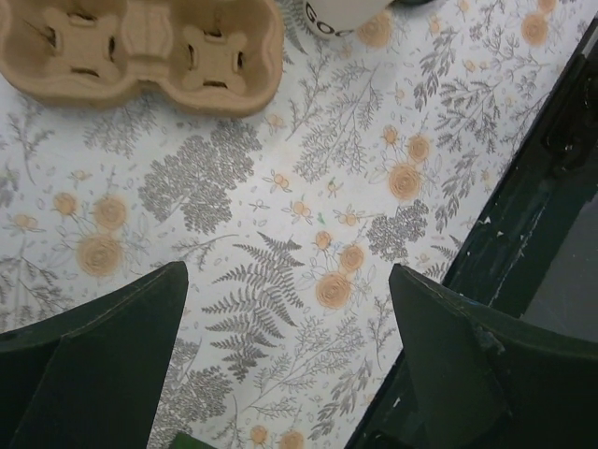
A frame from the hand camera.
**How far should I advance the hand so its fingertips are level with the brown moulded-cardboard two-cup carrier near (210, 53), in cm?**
25.0 centimetres

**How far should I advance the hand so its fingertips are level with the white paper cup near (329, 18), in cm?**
29.1 centimetres

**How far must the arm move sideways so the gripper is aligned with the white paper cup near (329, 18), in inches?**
1.4 inches right

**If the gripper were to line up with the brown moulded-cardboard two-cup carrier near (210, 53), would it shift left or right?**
Left

